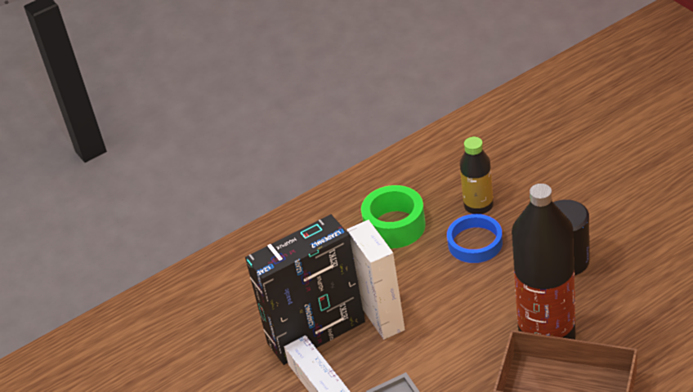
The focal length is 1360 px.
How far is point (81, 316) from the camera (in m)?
2.271
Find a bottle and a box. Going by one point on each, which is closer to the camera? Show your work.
Bottle: pixel (476, 177), depth ≈ 226.6 cm
Box: pixel (306, 286), depth ≈ 205.9 cm
Depths: 205.9 < 226.6
Answer: box
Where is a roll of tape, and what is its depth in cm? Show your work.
Position in the image: (395, 202)
Opposite edges: (373, 191), (420, 236)
Apparent size = √((420 - 373)² + (236 - 191)²) = 65 px
Real size ≈ 11.5 cm
Distance from the camera = focal length × real size / apparent size = 1360 × 11.5 / 65 = 240.6 cm
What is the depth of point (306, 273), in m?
2.043
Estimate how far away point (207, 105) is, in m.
3.790
